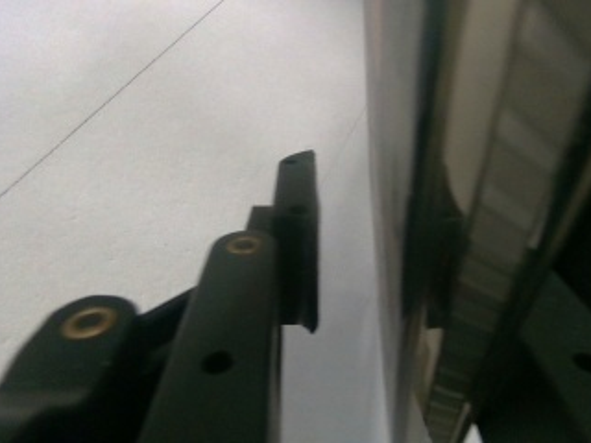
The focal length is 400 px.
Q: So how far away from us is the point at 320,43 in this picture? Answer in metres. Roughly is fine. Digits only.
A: 0.21
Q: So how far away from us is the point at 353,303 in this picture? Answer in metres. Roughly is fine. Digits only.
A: 0.16
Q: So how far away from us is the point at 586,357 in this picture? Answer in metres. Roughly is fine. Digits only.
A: 0.05
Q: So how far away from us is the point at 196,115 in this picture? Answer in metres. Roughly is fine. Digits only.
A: 0.17
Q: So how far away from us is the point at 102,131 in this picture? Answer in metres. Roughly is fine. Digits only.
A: 0.16
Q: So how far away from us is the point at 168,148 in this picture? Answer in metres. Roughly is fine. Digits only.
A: 0.16
